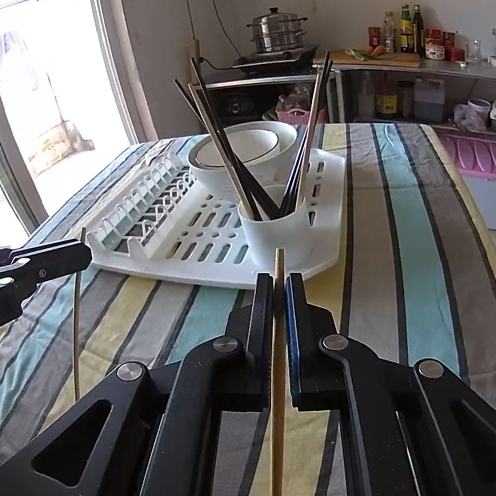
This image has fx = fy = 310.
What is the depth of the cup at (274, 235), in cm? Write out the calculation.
Real size ≈ 6.2 cm
Opposite edges: (246, 238), (310, 233)
Size in pixels = √((310 - 246)² + (238 - 233)²) = 64 px
Distance = focal length · real size / size in pixels = 310 · 6.2 / 64 = 30.0 cm
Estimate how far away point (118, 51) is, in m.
1.085
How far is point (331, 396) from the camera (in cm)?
6.4
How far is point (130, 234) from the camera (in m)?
0.405
